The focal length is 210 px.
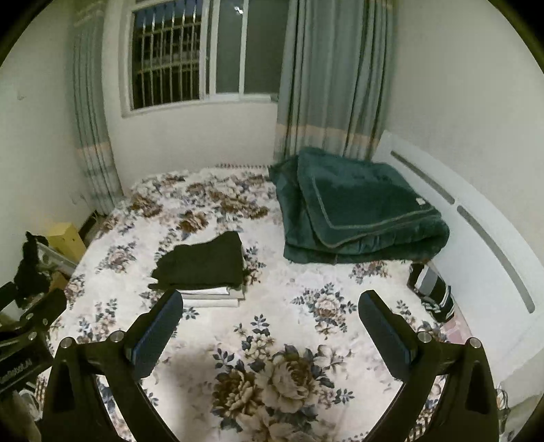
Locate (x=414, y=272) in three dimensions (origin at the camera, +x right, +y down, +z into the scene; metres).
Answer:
(0.688, 0.238, 0.839)

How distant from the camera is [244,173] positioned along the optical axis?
1.61 m

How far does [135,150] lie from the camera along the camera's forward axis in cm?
160.3

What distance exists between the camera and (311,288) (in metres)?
0.81

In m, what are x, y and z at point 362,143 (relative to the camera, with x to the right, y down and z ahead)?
(0.817, -0.706, 1.713)

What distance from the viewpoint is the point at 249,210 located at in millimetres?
1206

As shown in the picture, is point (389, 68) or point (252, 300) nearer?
point (252, 300)

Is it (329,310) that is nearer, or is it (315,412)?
(315,412)

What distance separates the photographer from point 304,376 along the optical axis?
1.753 ft

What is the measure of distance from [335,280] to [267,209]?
1.886 feet

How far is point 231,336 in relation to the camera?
0.63 metres

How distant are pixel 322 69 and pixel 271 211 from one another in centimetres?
123.8

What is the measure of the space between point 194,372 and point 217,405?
0.13m

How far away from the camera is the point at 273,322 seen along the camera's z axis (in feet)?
2.25

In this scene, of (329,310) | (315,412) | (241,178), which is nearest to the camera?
(315,412)

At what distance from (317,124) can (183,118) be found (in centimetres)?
112.1

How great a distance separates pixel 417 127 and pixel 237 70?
148.2cm

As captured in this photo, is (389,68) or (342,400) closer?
(342,400)

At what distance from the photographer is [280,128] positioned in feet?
5.40

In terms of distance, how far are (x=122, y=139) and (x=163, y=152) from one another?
1.517 ft

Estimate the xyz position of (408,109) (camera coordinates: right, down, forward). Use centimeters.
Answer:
(101.8, -85.4, 118.7)

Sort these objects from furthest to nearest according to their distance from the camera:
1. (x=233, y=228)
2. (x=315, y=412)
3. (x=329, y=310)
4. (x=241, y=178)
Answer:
(x=241, y=178), (x=233, y=228), (x=329, y=310), (x=315, y=412)

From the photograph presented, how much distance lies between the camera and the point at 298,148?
5.690ft
